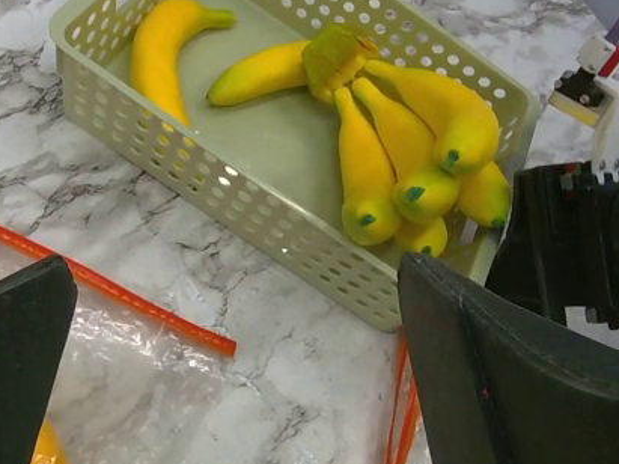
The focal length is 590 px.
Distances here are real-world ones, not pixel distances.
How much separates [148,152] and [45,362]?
251 millimetres

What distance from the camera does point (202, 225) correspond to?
15.46 inches

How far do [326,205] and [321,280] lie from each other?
6.6 centimetres

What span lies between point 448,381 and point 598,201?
268mm

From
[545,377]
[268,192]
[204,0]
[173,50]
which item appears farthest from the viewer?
[204,0]

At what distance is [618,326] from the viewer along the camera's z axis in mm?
350

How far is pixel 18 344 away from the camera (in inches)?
4.37

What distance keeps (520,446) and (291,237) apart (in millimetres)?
276

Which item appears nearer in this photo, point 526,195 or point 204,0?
point 526,195

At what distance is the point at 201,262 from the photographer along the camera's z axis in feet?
1.26

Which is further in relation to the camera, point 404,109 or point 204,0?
point 204,0

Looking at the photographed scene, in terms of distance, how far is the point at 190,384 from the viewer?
0.35 m

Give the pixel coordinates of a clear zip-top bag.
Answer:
(137, 366)

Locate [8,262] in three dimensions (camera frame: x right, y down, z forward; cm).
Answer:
(-17.6, 1.8, 33.3)

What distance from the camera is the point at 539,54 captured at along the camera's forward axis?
619mm

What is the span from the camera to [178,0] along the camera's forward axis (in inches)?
16.29

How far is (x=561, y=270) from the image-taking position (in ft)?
1.17

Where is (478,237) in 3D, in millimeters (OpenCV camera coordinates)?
(105, 3, 380)
